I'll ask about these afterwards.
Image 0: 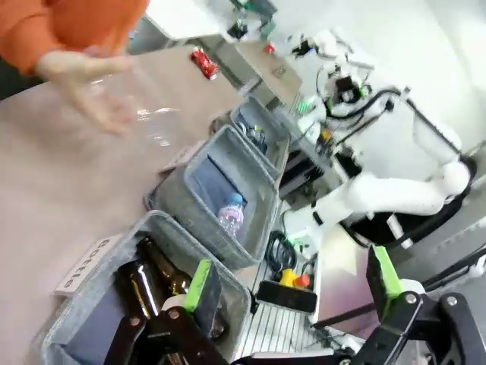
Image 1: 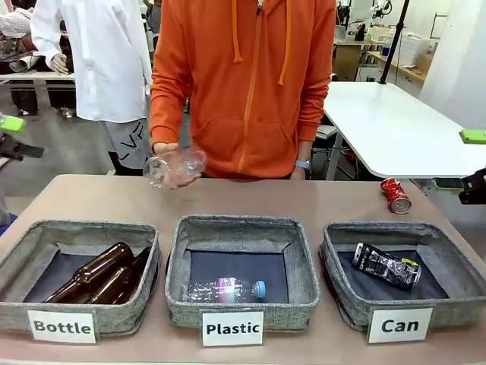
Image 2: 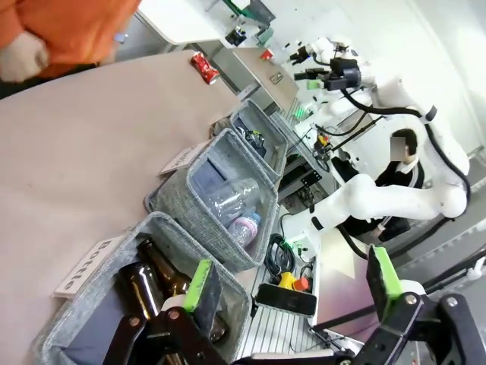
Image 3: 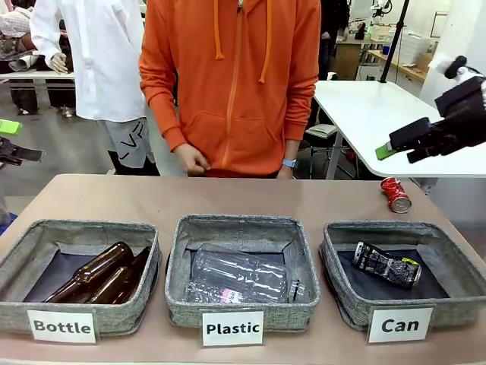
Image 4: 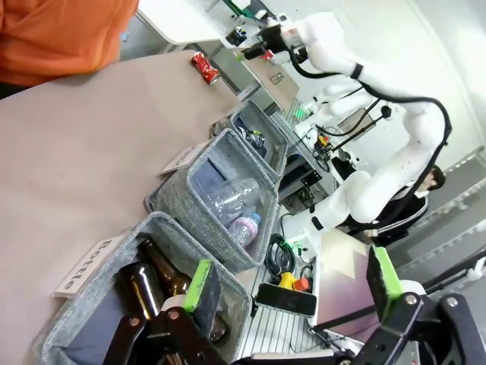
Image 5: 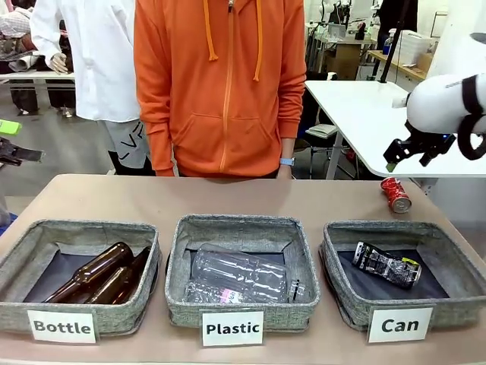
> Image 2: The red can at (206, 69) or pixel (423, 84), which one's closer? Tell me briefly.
Pretty sure it's the red can at (206, 69).
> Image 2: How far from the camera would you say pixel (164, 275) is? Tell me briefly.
15.9in from the camera.
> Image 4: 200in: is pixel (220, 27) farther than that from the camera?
No
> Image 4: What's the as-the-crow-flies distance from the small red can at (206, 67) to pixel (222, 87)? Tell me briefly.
roughly 4.8in
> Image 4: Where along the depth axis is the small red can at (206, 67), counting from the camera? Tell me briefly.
36.2in.
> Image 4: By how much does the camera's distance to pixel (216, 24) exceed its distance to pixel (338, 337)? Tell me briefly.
Something like 37.2in.
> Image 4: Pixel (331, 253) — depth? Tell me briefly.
That's 44.3in.
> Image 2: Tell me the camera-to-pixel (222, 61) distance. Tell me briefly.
The camera is 124.1in from pixel (222, 61).
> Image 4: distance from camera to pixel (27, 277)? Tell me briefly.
The camera is 10.3in from pixel (27, 277).
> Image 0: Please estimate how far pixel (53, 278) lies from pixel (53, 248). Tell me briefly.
About 1.7in.
